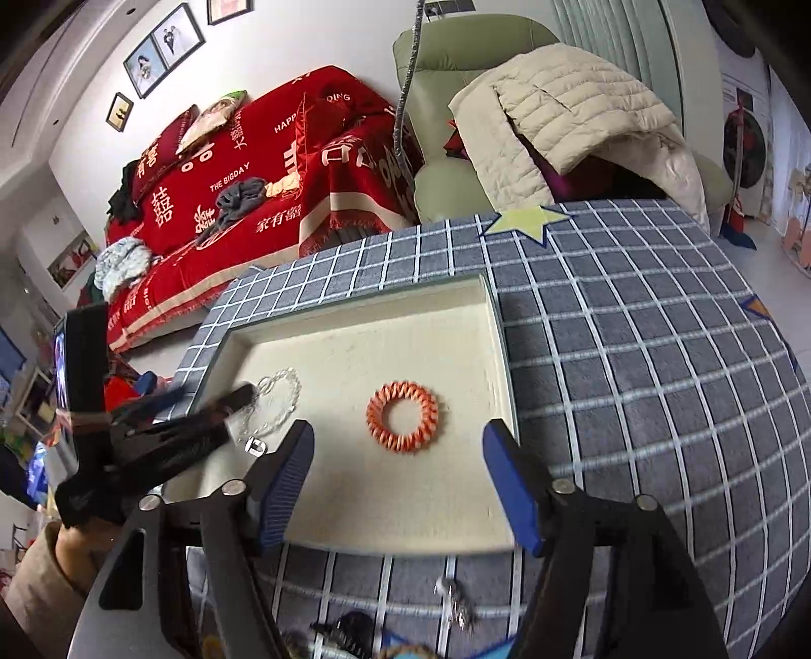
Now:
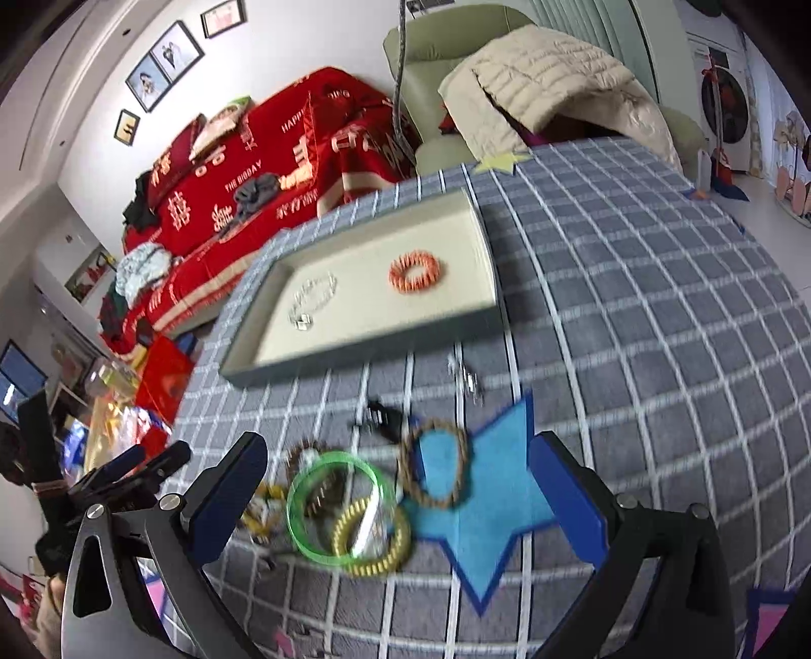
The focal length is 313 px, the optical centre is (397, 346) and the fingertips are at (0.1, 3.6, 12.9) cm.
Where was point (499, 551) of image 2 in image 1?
out of view
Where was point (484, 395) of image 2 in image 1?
[474, 624]
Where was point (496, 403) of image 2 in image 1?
[488, 635]
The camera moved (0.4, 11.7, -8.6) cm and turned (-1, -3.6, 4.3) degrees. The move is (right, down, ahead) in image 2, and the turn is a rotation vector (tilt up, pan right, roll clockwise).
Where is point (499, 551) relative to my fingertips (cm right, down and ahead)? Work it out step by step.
Match in image 1: out of view, so can't triangulate
Depth by eye ≈ 13.8 cm
Right of the camera ≈ 5.6 cm
Down from the camera ≈ 11.3 cm
From the fingertips = (right, down, depth) - fingertips = (5.6, 11.3, 13.8) - (0.1, 3.6, 12.9) = (5.5, 7.7, 0.9) cm
Would the fingertips close on that exact spot? no
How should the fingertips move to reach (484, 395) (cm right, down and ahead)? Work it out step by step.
Match in image 1: (474, 624)
Lens distortion: too large to triangulate
Depth by eye ≈ 20.3 cm
Right of the camera ≈ 5.9 cm
Down from the camera ≈ 3.3 cm
From the fingertips = (right, down, depth) - fingertips = (5.9, 3.3, 20.3) - (0.1, 3.6, 12.9) = (5.8, -0.3, 7.4) cm
Would the fingertips close on that exact spot? no
